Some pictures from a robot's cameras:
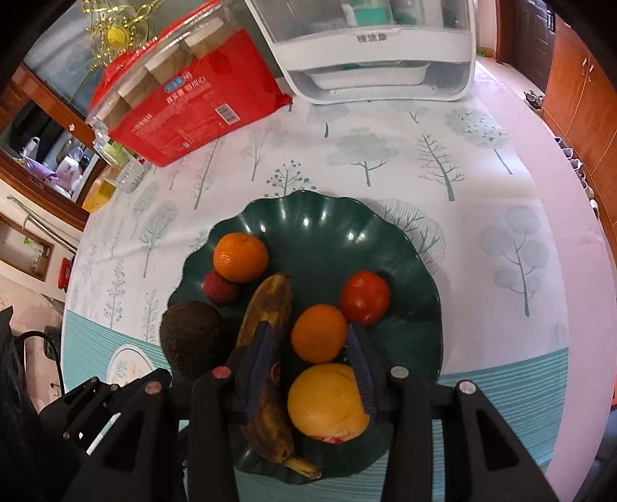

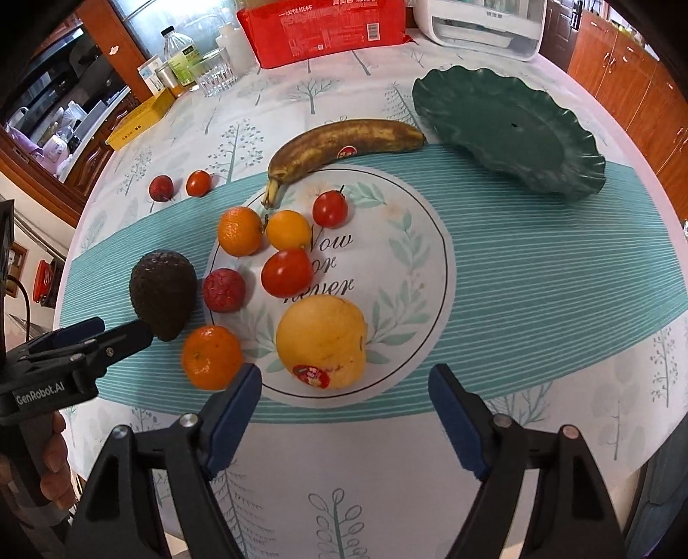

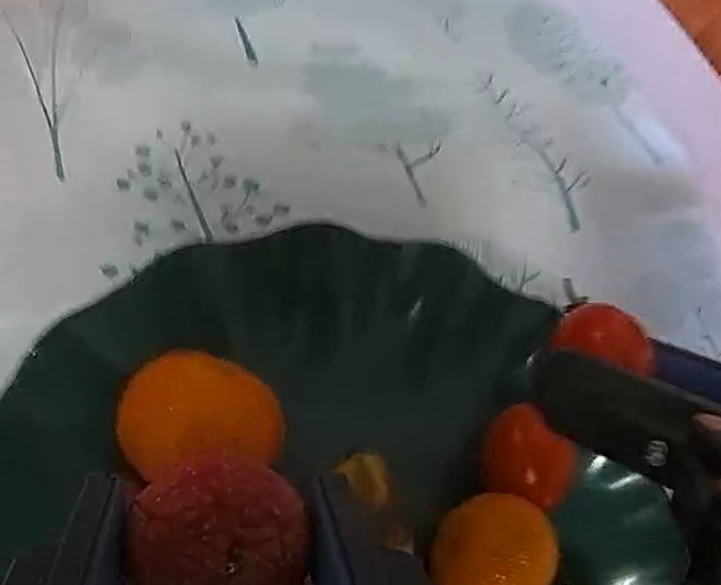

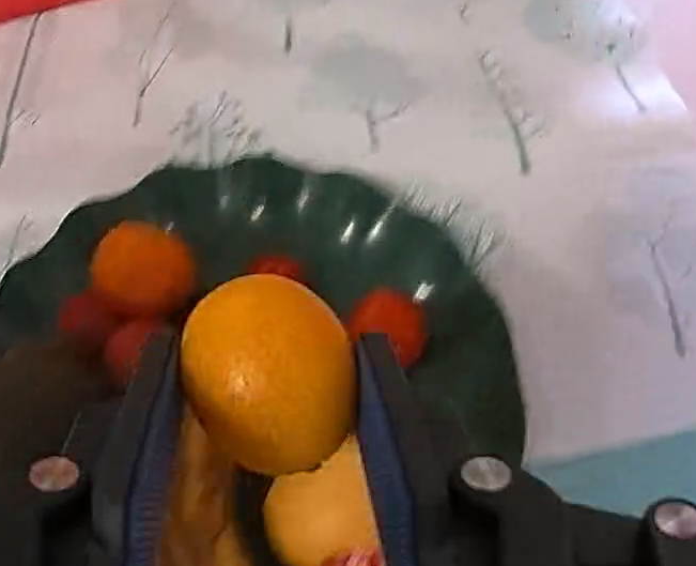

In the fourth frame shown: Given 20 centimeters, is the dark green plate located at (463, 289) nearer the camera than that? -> nope
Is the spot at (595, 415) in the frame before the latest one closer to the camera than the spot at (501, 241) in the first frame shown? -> yep
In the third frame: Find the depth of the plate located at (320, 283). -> 22.1 centimeters
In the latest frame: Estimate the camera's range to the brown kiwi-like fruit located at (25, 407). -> 22.2 centimeters
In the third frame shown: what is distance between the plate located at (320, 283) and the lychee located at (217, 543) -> 13.5 centimeters
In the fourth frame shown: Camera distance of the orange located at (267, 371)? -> 10.9 centimeters
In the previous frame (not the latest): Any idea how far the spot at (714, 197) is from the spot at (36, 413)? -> 35.8 centimeters
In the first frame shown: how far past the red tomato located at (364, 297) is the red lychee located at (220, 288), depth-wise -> 4.0 centimeters
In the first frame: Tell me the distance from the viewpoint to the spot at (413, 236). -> 18.1 centimeters
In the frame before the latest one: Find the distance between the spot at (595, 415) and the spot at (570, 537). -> 10.5 centimeters
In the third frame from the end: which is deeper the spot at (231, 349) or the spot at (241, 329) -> the spot at (241, 329)
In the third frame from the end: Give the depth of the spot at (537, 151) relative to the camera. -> 19.1 centimeters
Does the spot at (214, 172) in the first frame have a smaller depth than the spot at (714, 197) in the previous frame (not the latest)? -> yep
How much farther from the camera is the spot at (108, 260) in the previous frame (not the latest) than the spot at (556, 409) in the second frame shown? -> 9.3 centimeters
